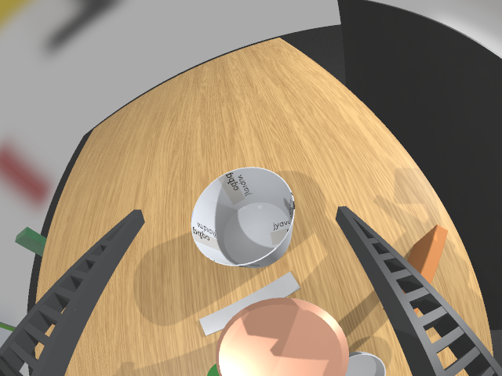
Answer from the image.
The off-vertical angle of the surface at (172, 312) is 90 degrees.
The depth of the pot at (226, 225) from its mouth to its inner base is 2.3in.
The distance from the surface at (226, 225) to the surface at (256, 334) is 6.8in.
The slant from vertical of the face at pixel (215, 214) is 10 degrees.
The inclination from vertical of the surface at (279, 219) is 90 degrees.
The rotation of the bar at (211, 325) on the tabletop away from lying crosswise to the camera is 27 degrees.
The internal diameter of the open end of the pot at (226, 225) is 4.0in.
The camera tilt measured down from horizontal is 52 degrees.
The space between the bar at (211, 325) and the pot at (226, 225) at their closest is 0.7in.
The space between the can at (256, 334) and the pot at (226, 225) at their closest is 1.5in.
